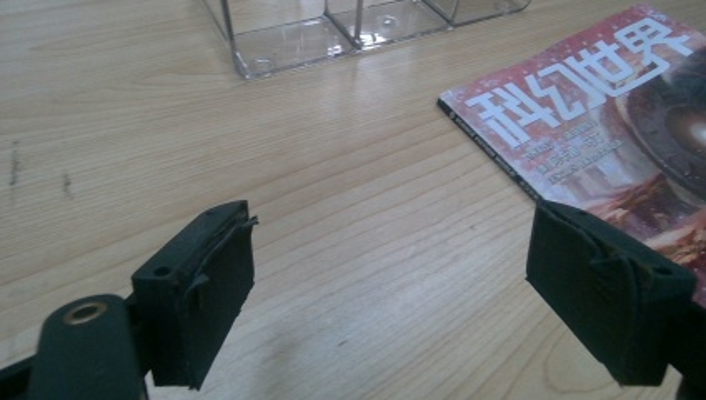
> Pick the nearer of pixel (x=365, y=45) and pixel (x=468, y=225).
pixel (x=468, y=225)
> What's the distance from my viewpoint to the magazine seen at (x=615, y=107) in meters? Number only.
0.218
> Does pixel (x=425, y=137) lie beyond 0.36m of the camera?
no
> From the camera, how far is pixel (x=193, y=45) in meters? Number only.
0.232
> Determine the distance from pixel (x=193, y=45) to the magazine seen at (x=615, y=107). (in meters) Number only.
0.266
> farther from camera: pixel (x=583, y=330) or pixel (x=358, y=100)?
pixel (x=358, y=100)
> Give me the depth of pixel (x=631, y=242). (in meters) Number only.
0.072
